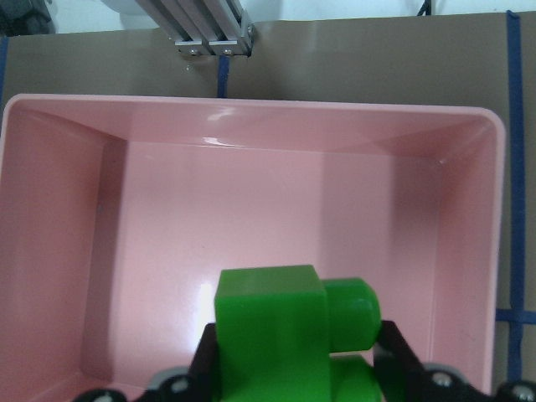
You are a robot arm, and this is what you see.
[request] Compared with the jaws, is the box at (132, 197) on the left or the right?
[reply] I'd say left.
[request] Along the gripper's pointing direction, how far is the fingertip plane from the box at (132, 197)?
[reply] Approximately 20.3 centimeters.
